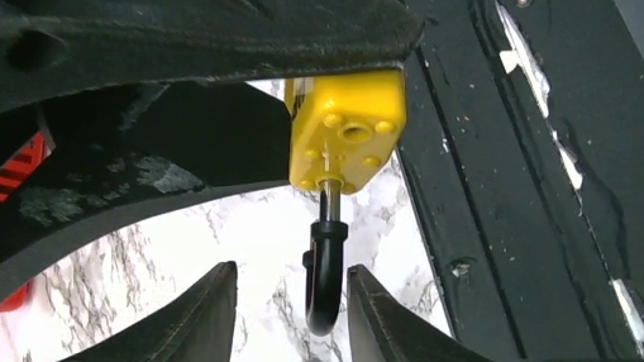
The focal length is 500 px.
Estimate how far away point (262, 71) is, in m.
0.104
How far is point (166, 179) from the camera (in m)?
0.144
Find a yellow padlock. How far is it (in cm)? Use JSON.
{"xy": [349, 118], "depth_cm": 11.4}
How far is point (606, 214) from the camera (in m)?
0.294
